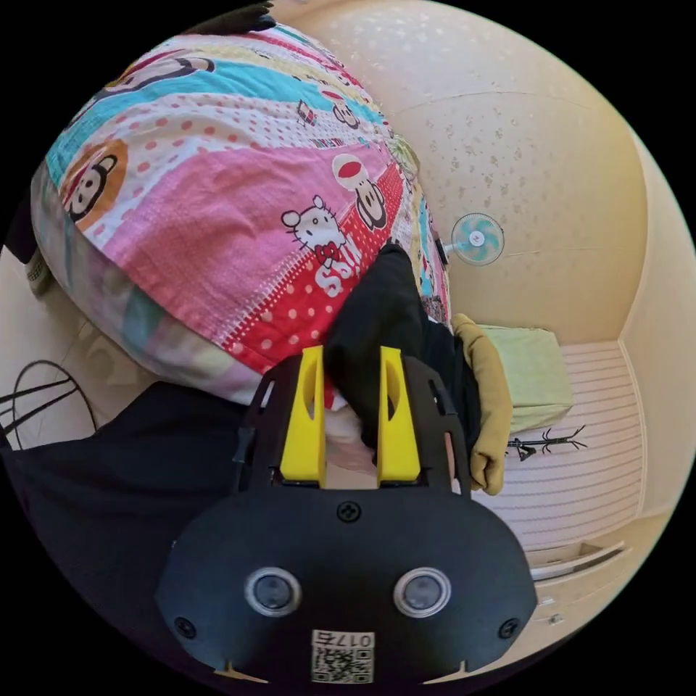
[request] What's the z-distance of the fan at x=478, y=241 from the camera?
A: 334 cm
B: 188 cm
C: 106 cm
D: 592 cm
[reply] C
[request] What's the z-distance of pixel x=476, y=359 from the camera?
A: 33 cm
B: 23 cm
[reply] A
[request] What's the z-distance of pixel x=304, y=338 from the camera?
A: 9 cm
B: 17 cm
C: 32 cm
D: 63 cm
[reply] B
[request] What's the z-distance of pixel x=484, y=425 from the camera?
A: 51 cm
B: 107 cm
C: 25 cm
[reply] C
